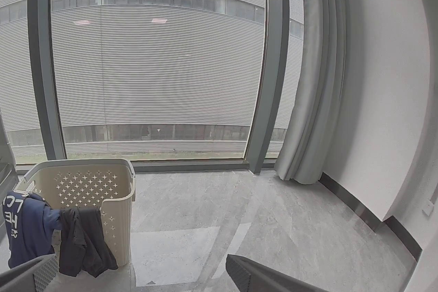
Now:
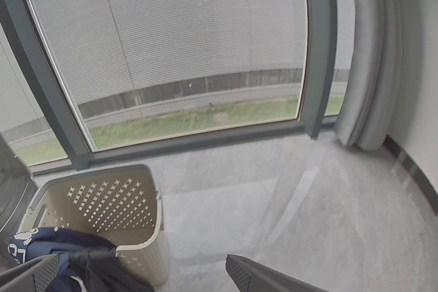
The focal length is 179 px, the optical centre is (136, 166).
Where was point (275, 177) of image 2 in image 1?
[221, 197]
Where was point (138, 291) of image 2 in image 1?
[105, 263]
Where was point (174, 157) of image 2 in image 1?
[139, 176]
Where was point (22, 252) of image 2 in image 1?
[20, 201]
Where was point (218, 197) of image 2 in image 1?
[173, 207]
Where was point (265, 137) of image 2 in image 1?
[216, 170]
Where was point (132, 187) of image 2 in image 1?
[109, 179]
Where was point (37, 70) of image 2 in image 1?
[43, 79]
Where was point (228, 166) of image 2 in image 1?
[183, 187]
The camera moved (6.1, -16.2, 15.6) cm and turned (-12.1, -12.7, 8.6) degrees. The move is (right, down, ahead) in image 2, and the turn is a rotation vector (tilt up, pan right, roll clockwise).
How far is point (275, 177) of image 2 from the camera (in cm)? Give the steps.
Match in image 1: (221, 197)
Lens distortion: too large to triangulate
Depth ≈ 74.5 cm
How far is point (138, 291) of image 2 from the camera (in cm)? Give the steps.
Match in image 1: (105, 263)
Lens distortion: too large to triangulate
Depth ≈ 44.7 cm
